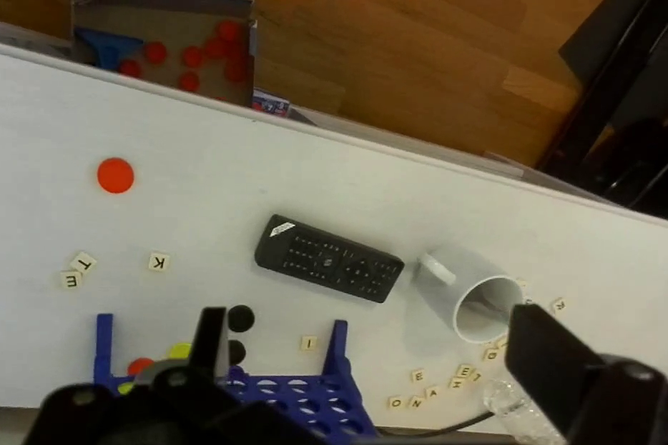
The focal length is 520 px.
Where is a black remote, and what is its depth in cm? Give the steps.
Location: (302, 252)
Opposite edges: (320, 284), (337, 235)
Span in pixels = √((337 − 320)² + (284 − 235)²) = 52 px
True span ≈ 5.5 cm
Depth = focal length × true span ÷ span in pixels = 520 × 5.5 ÷ 52 = 55.0 cm
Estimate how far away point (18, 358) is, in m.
0.542
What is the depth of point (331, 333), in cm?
62.2
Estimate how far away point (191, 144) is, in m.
0.489
